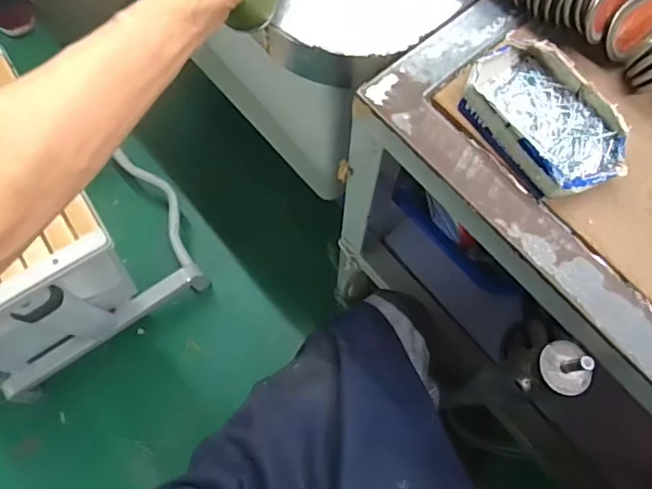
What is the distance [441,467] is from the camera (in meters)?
0.51

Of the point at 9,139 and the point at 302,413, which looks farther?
the point at 302,413

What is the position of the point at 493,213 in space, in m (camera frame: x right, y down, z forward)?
(0.125, -0.024, 0.394)

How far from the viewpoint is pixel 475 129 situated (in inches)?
16.19

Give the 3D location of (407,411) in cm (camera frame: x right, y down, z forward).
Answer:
(8.1, 16.3, 53.6)

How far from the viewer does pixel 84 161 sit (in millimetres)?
312

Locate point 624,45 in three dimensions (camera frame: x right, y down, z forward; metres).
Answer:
(0.249, -0.166, 0.422)

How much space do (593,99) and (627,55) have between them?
2.59 inches

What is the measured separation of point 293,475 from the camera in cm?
50.5

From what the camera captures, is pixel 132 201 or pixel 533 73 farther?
pixel 132 201

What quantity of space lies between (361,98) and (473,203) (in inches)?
4.88

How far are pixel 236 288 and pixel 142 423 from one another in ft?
1.04

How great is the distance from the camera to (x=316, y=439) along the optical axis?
0.51 meters

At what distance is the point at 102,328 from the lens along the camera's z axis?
3.318 ft

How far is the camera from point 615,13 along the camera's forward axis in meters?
0.40

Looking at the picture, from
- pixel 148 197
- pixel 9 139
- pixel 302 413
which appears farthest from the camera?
pixel 148 197

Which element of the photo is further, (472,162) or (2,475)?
(2,475)

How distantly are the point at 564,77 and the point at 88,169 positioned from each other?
1.161 ft

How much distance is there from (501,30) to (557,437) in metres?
0.53

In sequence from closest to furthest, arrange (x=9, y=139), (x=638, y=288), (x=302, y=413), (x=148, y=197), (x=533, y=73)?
(x=9, y=139), (x=638, y=288), (x=533, y=73), (x=302, y=413), (x=148, y=197)

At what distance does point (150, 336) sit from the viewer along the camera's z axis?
1.12 m

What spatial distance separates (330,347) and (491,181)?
272 millimetres

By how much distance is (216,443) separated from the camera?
53.6 cm
